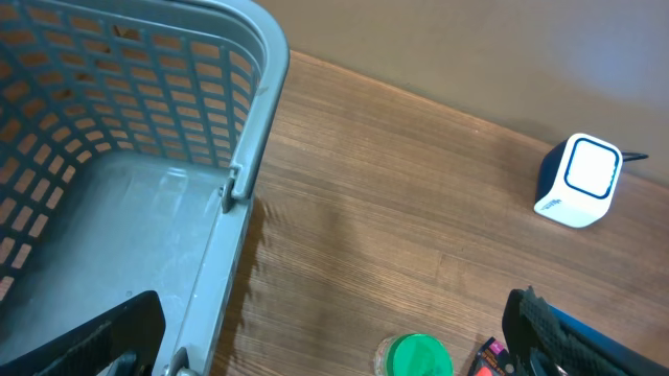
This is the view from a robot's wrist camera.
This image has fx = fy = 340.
Q: After turning this image 90 degrees to the right, is the small packet @ (491,358) in the top or bottom half? Format: JSON
A: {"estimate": "bottom"}
Q: Suppose the grey basket @ (142,78) and a cup placed at the exact middle of the image trade positions. Which way does the cup travel, right or left? Format: JSON
A: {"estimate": "left"}
Q: Someone sharing the camera's viewpoint is told to glance toward the grey basket @ (142,78). With 12 o'clock straight ahead, should they glance nearer 3 o'clock or 9 o'clock? Format: JSON
A: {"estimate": "9 o'clock"}
Q: Looking at this photo's reflection in a mirror, which side of the picture is the small packet @ (491,358) on, right or left? Format: JSON
A: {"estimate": "left"}
